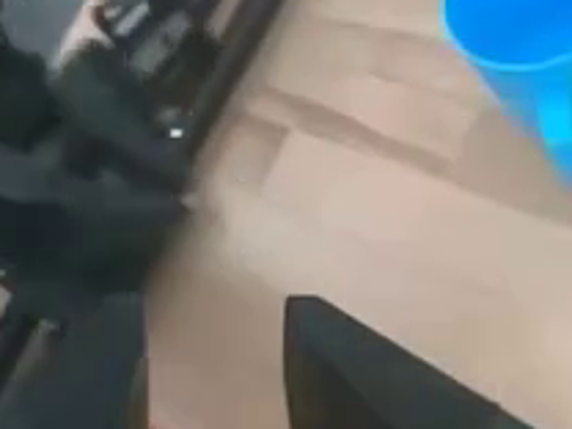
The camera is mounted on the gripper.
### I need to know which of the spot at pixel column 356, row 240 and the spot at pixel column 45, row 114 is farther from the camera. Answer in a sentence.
Between the spot at pixel column 356, row 240 and the spot at pixel column 45, row 114, the one lying at greater depth is the spot at pixel column 356, row 240.

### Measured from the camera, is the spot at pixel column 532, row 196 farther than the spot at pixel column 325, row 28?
no

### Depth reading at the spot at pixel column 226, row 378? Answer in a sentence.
The range from the camera to the spot at pixel column 226, row 378 is 53.1 centimetres.

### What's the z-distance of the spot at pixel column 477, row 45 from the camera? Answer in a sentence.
From the viewpoint of this photo, the spot at pixel column 477, row 45 is 45.4 centimetres away.

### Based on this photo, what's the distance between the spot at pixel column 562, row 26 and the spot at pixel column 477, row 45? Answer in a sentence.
The straight-line distance between the spot at pixel column 562, row 26 and the spot at pixel column 477, row 45 is 6.1 centimetres.

